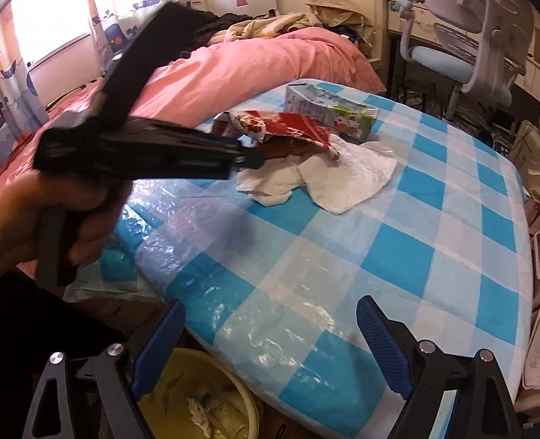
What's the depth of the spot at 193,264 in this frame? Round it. 18 centimetres
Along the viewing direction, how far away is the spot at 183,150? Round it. 11 centimetres
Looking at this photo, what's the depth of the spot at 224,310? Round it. 15 centimetres
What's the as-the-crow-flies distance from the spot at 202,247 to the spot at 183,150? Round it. 10 centimetres
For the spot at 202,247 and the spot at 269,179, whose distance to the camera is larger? the spot at 269,179
